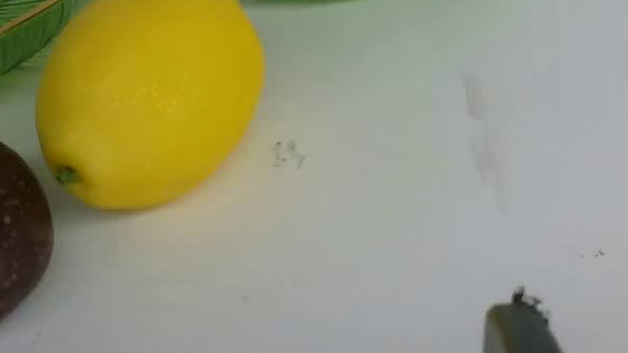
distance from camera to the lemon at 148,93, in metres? Its depth is about 0.272 m.
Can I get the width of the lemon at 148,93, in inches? That'd be about 3.1 in.
